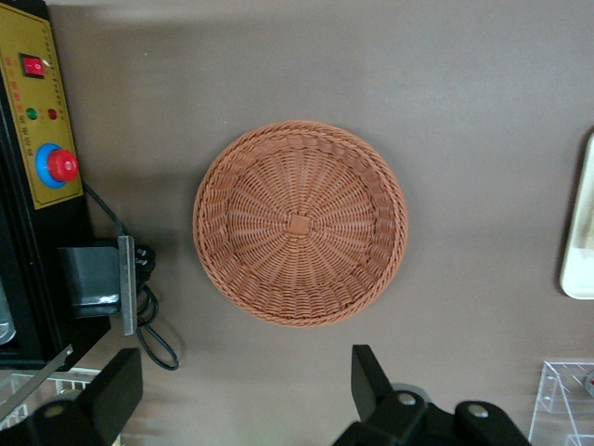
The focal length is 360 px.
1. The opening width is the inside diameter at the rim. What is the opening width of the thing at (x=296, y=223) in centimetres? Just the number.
27
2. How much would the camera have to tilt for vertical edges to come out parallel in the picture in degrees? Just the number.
74
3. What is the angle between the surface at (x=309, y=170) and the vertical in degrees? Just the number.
89
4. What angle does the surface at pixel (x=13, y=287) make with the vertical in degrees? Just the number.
88
